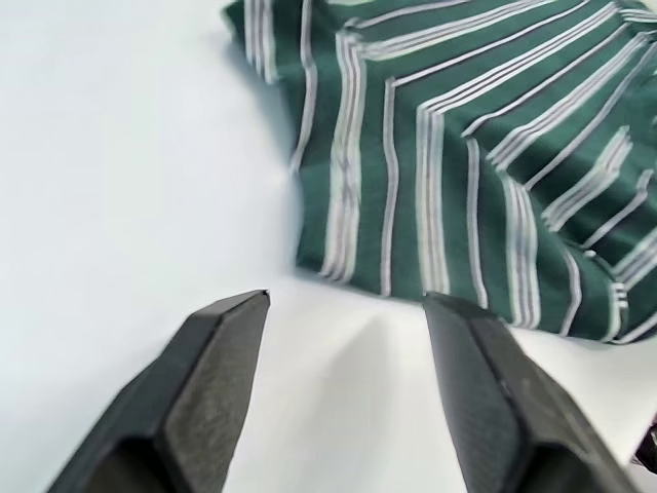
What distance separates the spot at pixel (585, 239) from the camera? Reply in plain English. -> Maybe 148 millimeters.
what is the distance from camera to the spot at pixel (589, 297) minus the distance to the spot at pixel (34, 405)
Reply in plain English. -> 55 millimeters more distance.
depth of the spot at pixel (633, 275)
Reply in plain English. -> I'd estimate 142 millimeters.
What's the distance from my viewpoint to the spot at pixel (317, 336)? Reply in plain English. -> 107 millimeters from the camera.
